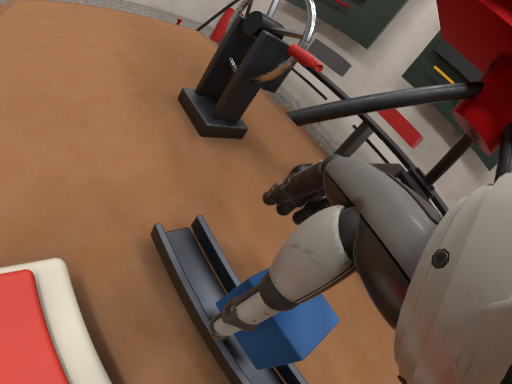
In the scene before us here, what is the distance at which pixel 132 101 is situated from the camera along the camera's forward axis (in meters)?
0.359

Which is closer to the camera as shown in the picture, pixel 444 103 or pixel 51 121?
pixel 51 121

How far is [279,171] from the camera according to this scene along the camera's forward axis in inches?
18.28

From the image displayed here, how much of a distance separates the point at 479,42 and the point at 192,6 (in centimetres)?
650.8

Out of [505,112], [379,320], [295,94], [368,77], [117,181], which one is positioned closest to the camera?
[117,181]

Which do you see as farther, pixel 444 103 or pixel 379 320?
pixel 444 103

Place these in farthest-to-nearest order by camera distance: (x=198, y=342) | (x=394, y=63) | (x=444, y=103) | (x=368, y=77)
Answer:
(x=368, y=77)
(x=394, y=63)
(x=444, y=103)
(x=198, y=342)

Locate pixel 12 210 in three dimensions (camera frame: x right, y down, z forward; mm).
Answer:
(-229, 17, 152)

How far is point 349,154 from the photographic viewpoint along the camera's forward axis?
10.230 feet

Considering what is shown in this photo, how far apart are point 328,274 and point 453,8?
1236mm

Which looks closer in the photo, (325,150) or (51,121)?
(51,121)

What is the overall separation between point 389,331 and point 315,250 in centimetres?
39.0

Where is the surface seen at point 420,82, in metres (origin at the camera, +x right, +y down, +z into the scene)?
(2.269, -1.511, 2.657)

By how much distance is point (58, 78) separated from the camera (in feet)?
0.945

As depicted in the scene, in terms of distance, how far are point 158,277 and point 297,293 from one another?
0.171 meters

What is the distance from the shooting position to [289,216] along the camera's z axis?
38.7 centimetres

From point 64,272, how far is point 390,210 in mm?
184

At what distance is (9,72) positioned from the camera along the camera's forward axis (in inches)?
8.89

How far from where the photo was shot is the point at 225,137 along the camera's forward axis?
0.435 meters

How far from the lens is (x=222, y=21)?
4.282 m

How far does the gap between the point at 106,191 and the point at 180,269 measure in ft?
0.403

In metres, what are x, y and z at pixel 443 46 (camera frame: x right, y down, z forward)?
(2.532, -1.965, 2.250)

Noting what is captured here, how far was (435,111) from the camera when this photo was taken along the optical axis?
110.69 inches
